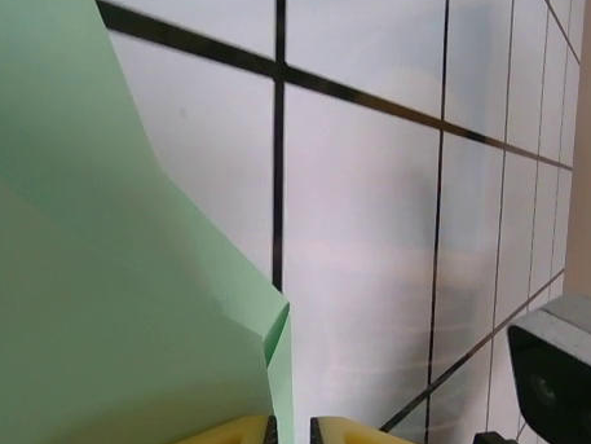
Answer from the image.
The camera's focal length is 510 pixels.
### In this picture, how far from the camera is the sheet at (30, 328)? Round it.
About 6 centimeters from the camera.

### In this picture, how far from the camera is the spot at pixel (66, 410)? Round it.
About 6 centimeters from the camera.

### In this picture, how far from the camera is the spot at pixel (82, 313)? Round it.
About 7 centimeters from the camera.

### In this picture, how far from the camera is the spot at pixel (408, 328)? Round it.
About 17 centimeters from the camera.

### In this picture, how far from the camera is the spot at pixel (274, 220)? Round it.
About 11 centimeters from the camera.

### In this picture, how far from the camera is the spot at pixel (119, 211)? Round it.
About 7 centimeters from the camera.

